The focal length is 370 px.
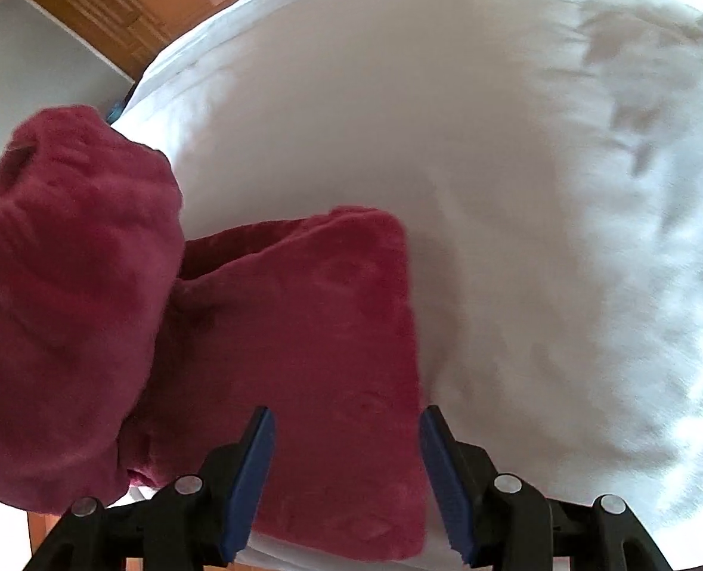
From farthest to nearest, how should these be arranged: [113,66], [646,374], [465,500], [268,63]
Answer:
[113,66] > [268,63] > [646,374] > [465,500]

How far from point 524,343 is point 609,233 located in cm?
9.8

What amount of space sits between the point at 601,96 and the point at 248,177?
1.077 feet

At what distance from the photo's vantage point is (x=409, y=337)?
204 mm

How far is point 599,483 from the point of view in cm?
16.7

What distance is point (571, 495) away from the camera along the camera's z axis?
6.81 inches

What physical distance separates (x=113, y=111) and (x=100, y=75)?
604 millimetres

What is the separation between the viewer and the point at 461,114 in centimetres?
26.4

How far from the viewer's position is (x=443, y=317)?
0.237 m

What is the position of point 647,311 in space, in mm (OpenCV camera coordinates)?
(194, 10, 183)

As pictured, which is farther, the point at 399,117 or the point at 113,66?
the point at 113,66

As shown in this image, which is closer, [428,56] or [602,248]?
[602,248]

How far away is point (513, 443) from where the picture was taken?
0.657 feet

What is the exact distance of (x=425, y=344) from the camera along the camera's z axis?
23.4cm

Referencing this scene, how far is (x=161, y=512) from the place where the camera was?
2.41 inches

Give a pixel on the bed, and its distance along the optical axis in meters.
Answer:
[557, 201], 0.222 meters

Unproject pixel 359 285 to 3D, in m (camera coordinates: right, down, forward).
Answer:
(0.005, 0.000, 0.213)

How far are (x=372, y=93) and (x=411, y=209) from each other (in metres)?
0.137
